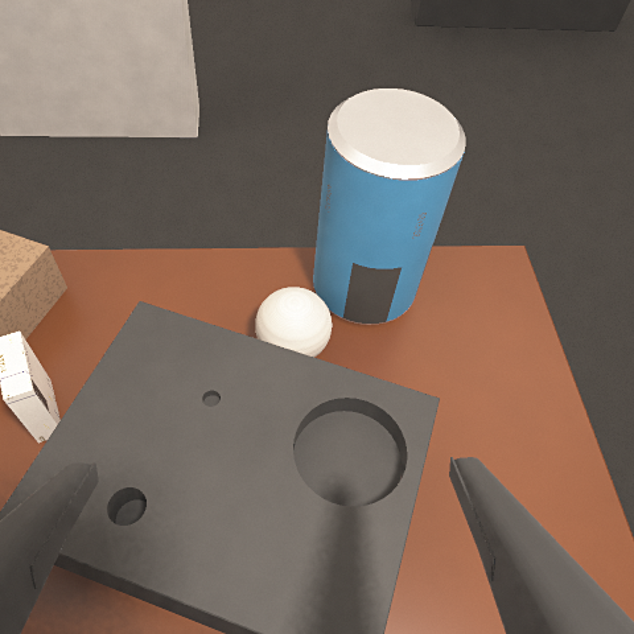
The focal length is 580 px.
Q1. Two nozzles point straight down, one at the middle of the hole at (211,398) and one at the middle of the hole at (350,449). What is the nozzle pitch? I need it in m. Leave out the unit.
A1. 0.068

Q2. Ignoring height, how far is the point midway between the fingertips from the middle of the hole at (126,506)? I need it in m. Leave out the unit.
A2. 0.063

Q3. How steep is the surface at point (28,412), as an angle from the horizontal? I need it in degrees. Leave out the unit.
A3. 90

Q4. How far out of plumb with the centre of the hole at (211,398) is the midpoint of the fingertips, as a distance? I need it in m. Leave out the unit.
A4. 0.076

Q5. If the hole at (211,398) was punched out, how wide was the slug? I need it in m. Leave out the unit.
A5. 0.008

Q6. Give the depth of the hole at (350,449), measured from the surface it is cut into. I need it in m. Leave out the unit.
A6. 0.014

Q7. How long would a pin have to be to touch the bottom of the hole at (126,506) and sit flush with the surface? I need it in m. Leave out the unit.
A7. 0.016

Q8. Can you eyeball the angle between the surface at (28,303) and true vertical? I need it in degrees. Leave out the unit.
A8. 0

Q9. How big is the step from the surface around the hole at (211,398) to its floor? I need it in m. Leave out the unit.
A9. 0.005

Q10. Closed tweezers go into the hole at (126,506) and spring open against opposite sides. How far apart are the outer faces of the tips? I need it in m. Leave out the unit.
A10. 0.016

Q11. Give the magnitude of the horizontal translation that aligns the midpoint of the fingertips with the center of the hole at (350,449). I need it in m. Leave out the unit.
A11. 0.057

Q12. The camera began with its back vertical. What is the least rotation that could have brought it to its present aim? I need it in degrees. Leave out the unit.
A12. 54

